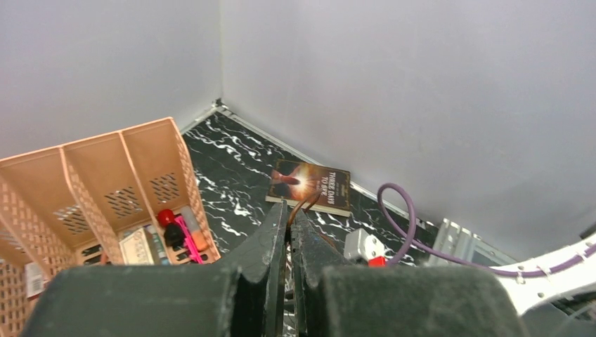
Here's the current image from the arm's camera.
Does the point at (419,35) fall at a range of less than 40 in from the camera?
yes
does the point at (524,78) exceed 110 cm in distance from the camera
no
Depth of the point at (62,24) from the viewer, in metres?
Estimated at 0.50 m.
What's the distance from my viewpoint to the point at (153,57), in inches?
Somewhere near 27 in.
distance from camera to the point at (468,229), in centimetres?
Somewhere near 74 cm.
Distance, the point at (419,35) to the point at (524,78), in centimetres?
The distance is about 19 cm.
